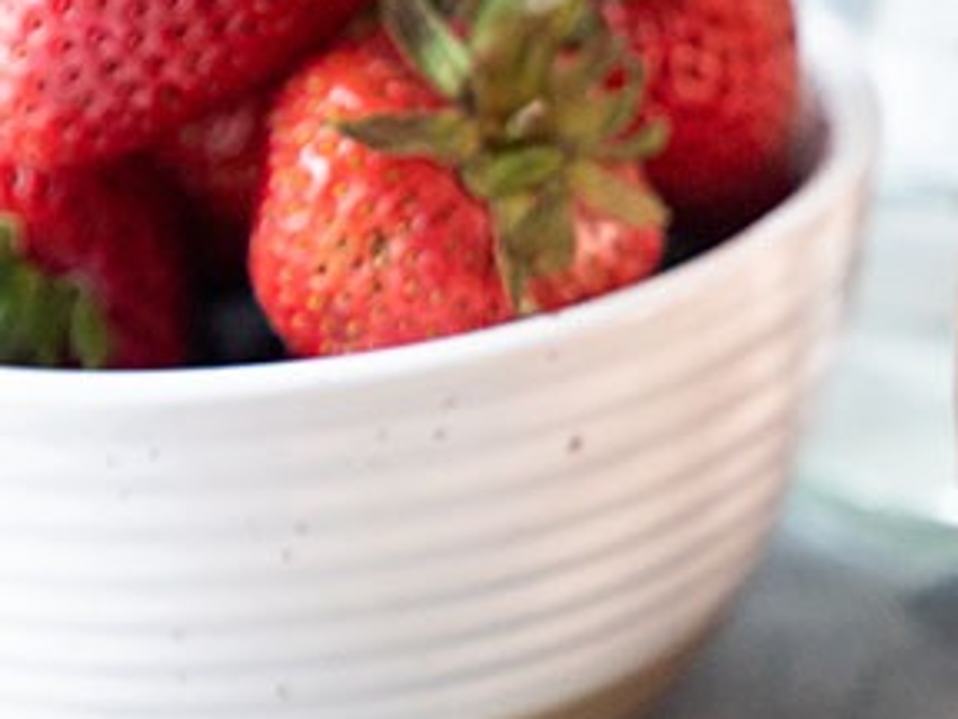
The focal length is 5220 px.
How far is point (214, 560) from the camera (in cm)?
47.8
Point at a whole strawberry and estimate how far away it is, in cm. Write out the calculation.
Pixel: (454, 178)
Opposite edges: (251, 257), (637, 98)
Size in the image = sqrt((637 - 251)^2 + (257 - 98)^2) = 417 px
Physical size: about 3.9 cm
Depth = focal length * physical size / size in the image = 5220 * 3.9 / 417 = 48.8 cm
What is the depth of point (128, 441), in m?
0.470
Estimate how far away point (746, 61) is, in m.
0.519
